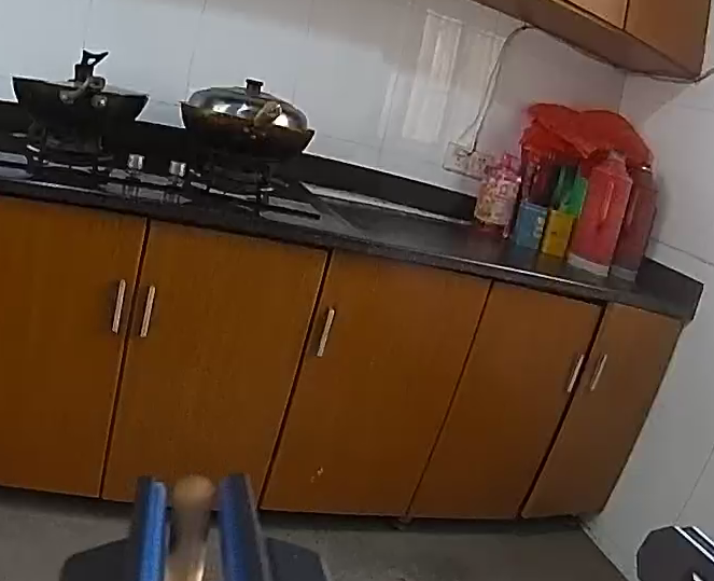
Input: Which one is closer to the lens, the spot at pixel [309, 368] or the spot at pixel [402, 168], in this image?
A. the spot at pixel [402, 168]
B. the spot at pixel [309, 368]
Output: B
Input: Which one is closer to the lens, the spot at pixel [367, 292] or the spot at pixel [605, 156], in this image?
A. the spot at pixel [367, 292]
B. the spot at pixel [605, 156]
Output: A
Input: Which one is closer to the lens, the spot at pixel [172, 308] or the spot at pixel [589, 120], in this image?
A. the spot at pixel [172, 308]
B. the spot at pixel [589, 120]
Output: A
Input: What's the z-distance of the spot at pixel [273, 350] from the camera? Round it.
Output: 5 feet
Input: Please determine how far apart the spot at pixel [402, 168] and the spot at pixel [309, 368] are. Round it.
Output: 3 feet
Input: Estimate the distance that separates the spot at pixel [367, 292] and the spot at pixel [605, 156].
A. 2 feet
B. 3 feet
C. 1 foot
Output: B
